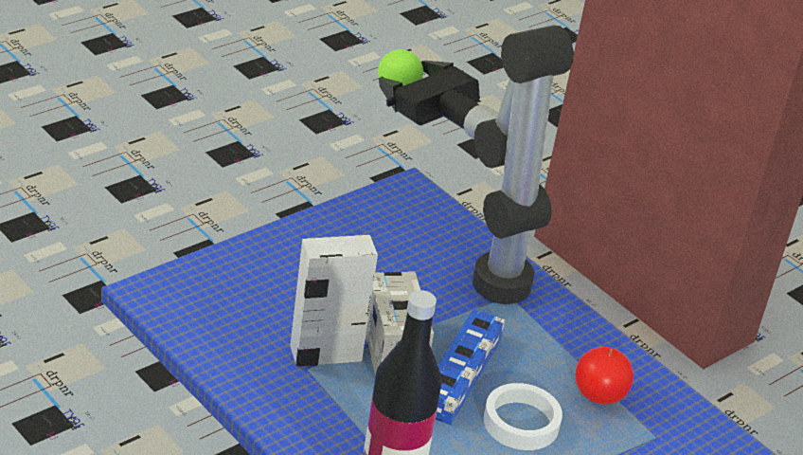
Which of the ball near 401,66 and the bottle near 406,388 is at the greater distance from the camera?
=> ball
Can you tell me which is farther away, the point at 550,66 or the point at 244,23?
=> point at 244,23
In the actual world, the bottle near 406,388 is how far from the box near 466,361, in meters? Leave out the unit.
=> 0.30
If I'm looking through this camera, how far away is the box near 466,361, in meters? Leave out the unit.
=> 2.23
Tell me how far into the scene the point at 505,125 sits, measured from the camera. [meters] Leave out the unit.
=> 2.29
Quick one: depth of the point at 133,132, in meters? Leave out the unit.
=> 4.10
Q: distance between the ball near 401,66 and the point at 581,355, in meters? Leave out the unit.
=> 0.50
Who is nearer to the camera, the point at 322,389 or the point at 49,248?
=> point at 322,389
